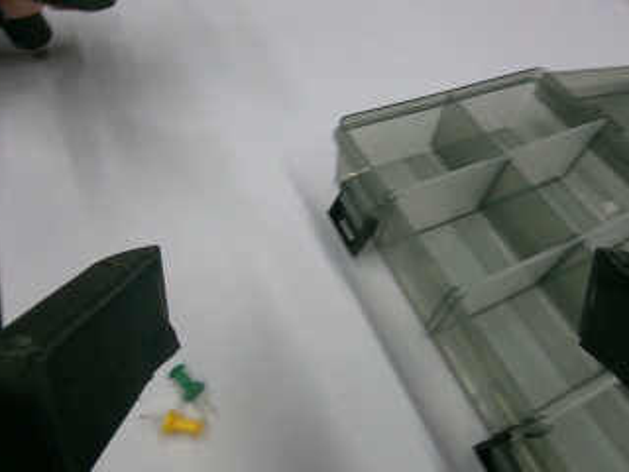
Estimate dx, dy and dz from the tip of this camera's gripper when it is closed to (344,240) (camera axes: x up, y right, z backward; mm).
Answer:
(4, 0, -92)

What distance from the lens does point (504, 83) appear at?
0.224 meters

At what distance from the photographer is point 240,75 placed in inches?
10.84

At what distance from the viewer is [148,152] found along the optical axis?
9.31 inches

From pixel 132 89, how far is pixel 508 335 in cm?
24.9

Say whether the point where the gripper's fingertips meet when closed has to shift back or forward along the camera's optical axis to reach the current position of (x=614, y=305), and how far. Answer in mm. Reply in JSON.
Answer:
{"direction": "back", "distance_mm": 34}

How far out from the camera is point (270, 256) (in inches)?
8.05

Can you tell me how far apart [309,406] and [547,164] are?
169 millimetres

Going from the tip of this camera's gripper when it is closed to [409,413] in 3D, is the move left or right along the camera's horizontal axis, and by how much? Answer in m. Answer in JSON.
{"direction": "right", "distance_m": 0.023}

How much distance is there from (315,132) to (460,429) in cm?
17.2

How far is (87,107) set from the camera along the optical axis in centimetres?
25.3

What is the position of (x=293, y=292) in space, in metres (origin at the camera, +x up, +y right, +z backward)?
(-0.025, -0.009, -0.195)

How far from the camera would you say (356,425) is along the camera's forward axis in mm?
165

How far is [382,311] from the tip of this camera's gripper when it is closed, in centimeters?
8.6

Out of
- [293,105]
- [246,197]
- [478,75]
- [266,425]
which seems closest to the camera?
[266,425]

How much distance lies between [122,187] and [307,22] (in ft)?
0.607

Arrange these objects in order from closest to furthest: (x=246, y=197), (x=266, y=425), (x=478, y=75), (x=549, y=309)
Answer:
(x=266, y=425), (x=549, y=309), (x=246, y=197), (x=478, y=75)

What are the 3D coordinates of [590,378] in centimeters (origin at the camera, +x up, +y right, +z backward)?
(-6.1, 11.9, -17.7)

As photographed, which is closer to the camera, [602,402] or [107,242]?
[602,402]

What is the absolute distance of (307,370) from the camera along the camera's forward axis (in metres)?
0.176

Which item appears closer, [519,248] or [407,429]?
[407,429]

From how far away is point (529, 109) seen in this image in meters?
0.243

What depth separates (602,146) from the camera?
0.213m

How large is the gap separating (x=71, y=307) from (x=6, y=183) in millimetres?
198

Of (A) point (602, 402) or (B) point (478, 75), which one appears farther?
(B) point (478, 75)

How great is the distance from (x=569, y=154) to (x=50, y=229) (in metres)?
0.263

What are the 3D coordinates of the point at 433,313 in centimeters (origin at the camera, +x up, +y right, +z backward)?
(-3.2, 4.9, -17.2)
